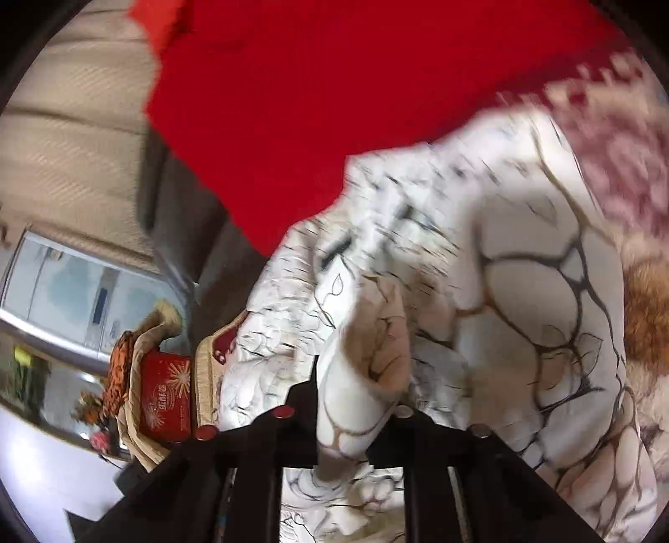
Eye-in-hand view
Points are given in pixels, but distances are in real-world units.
From pixel (212, 162) to pixel (185, 391) it is 74.4 cm.
Pixel (298, 82) is at a depth of 28.0 cm.
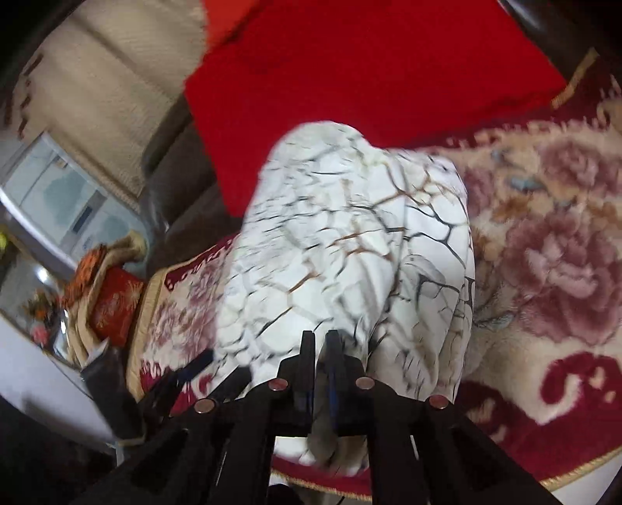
From pixel (243, 110) to pixel (511, 231) it is 62.7 cm.
Pixel (238, 219) is at a depth of 63.2 cm.
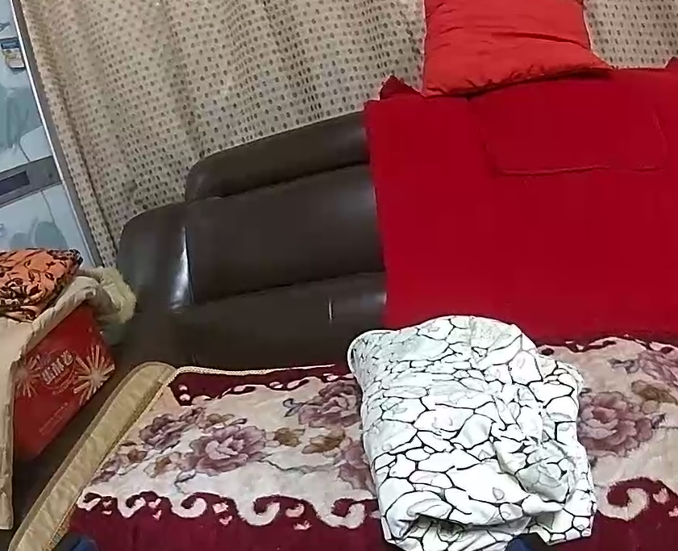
From pixel (172, 146) to pixel (378, 11) it is 70.1 cm.
Pixel (143, 380) is at a depth of 100.5 cm.
